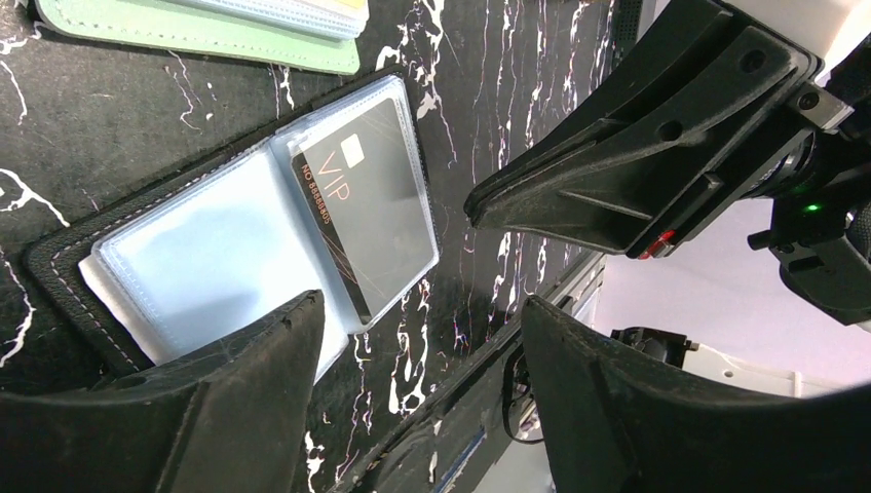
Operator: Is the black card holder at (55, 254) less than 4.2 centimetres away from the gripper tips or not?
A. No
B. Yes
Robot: A
